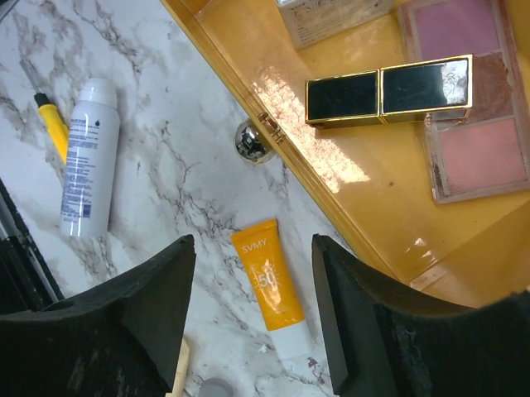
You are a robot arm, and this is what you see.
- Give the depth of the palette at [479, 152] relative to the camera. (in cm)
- 15.7 centimeters
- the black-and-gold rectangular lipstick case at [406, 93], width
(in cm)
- 2.4 centimeters
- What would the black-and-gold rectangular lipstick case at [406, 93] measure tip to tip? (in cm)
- 7.3 centimeters
